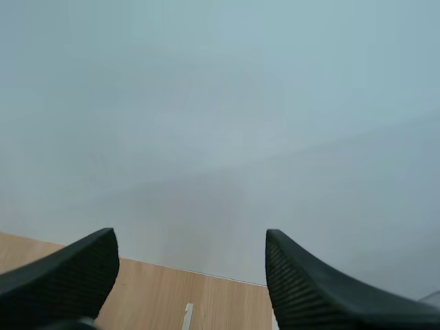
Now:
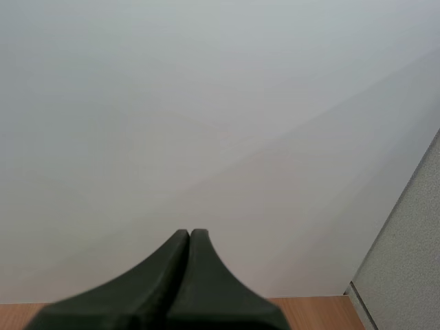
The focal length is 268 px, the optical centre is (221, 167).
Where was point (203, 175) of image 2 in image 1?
[278, 146]
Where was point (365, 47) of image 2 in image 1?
out of view
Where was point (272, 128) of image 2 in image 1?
[429, 94]
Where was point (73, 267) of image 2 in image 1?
[82, 217]
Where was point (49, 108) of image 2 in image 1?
out of view
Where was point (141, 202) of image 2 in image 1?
[177, 163]
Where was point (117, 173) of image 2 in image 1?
[149, 117]
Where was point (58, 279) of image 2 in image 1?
[64, 224]
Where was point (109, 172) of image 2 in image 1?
[138, 112]
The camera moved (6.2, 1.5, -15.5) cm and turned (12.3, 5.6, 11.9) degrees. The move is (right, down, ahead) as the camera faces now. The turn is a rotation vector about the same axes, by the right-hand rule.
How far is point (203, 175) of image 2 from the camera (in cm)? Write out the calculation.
Match in image 1: (278, 146)
Lens distortion: small
Without the rotation = (278, 146) rotated by (-12.3, -5.6, -11.9) degrees = (252, 195)
Parallax in x = 252 − 203 = 49 px
Pixels from centre = 252 − 221 = 31 px
Depth = (focal length × move right − pixels from centre × move ahead) ÷ parallax = (268 × 6.2 − 31 × (-15.5)) ÷ 49 = (1661.6 − (-480.5)) ÷ 49 = 2142.1 ÷ 49 = 43.7 cm
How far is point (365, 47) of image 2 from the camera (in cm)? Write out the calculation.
Match in image 1: out of view, so can't triangulate
Estimated depth ≈ 34.9 cm
